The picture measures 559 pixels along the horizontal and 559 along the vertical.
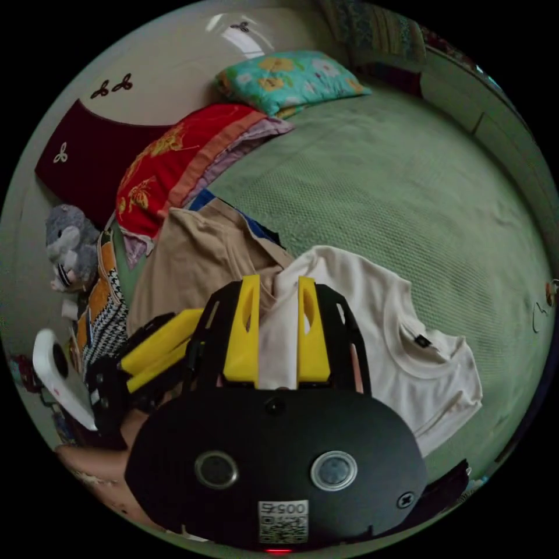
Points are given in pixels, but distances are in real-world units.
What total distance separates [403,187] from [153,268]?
51.9 cm

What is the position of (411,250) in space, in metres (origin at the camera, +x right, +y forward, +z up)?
(0.221, 0.222, 0.058)

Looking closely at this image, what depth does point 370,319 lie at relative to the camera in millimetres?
217

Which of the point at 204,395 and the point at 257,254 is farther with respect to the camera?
the point at 257,254

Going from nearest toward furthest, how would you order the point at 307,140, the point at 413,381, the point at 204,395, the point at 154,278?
1. the point at 204,395
2. the point at 413,381
3. the point at 154,278
4. the point at 307,140

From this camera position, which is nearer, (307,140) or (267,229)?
(267,229)

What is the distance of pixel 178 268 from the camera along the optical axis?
0.236 meters

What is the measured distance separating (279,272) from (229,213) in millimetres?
124

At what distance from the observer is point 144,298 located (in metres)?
0.263

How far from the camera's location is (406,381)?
0.602 feet

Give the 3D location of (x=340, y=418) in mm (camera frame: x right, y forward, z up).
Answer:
(19, 41, -44)

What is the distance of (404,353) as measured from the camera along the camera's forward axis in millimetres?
191

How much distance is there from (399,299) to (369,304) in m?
0.047

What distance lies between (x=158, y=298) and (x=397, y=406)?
0.451m

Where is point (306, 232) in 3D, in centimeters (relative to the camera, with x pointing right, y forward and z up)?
(4.3, 27.4, 9.2)

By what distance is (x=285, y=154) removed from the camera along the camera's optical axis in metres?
0.338

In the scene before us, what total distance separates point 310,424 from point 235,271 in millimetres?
201

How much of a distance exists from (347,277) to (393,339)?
118 mm

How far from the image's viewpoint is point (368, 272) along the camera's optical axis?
222 mm

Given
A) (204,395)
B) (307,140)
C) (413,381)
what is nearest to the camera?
(204,395)

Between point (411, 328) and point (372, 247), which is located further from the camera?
point (372, 247)

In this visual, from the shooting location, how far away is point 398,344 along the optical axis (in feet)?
0.643

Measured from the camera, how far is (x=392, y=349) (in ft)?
0.651
